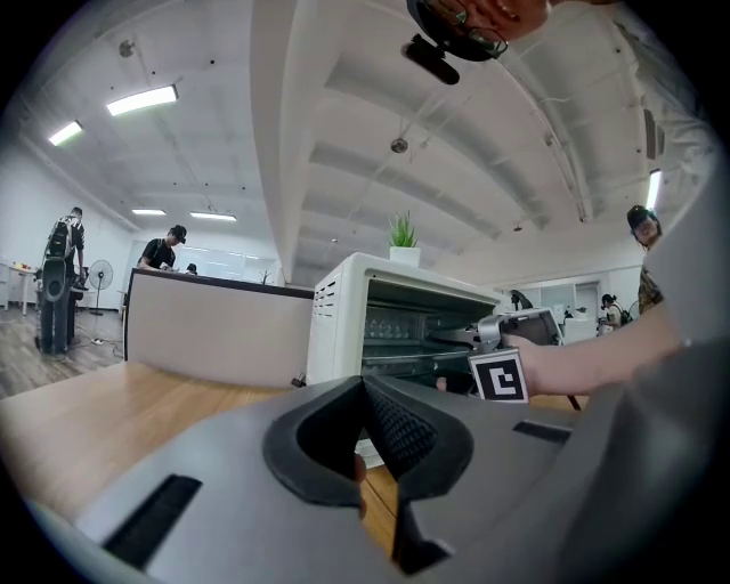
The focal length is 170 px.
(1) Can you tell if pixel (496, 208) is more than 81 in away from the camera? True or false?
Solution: true
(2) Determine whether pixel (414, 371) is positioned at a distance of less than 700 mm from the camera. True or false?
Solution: true
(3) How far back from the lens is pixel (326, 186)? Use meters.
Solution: 3.330 m
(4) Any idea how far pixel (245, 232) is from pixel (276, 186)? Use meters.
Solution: 3.670 m
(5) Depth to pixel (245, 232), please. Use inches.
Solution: 164.0 in
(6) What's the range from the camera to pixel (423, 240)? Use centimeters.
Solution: 508.0 cm
